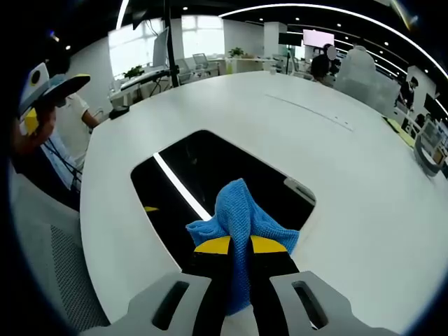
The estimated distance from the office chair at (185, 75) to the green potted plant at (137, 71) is 95 cm.
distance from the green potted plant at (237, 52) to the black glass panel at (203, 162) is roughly 434 cm
